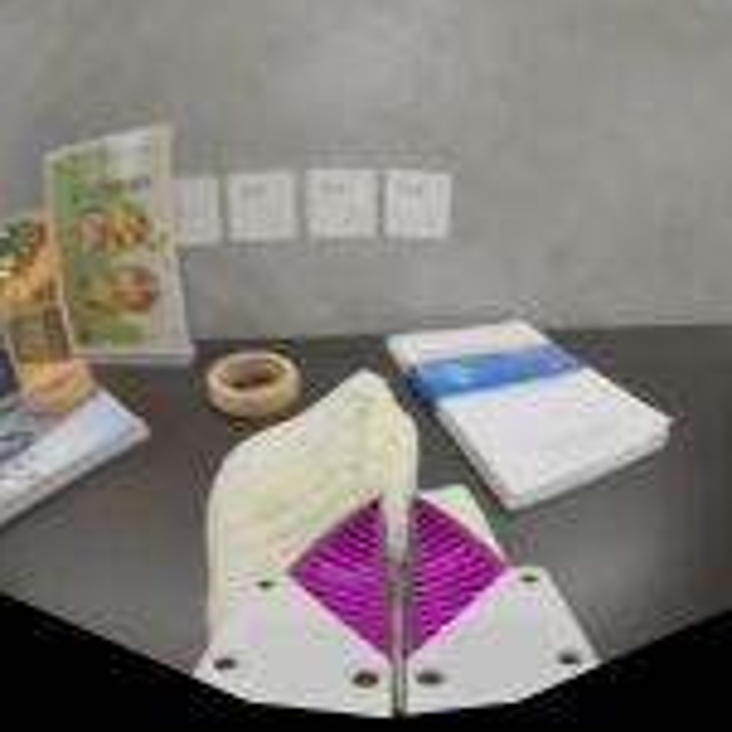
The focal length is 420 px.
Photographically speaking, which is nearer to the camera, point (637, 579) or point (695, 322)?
point (637, 579)

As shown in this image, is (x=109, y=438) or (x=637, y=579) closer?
(x=637, y=579)

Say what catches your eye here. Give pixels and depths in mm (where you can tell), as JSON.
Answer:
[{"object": "towel", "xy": [307, 487]}, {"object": "dark table", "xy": [133, 521], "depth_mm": 298}, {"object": "tape roll", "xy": [254, 385]}]

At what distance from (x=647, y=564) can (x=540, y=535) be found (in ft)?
0.31

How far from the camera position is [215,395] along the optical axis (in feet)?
1.44

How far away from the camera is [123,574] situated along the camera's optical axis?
248mm

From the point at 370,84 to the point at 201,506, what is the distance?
20.27 inches

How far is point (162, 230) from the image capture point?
46.9 cm

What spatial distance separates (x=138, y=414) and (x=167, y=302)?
159 mm

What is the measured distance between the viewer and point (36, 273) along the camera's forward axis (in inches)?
14.22

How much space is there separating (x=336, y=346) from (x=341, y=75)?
1.212ft

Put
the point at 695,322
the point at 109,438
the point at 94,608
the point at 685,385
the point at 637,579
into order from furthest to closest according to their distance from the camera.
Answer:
the point at 695,322 > the point at 685,385 > the point at 109,438 > the point at 637,579 > the point at 94,608

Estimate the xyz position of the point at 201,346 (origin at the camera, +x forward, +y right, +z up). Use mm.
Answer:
(589, -241, 25)

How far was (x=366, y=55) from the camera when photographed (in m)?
0.44

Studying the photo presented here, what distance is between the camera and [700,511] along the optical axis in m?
0.28

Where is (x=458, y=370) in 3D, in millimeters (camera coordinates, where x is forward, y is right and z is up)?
(481, 106, -6)

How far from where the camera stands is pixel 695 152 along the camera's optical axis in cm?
50.9

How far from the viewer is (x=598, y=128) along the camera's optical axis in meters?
0.49
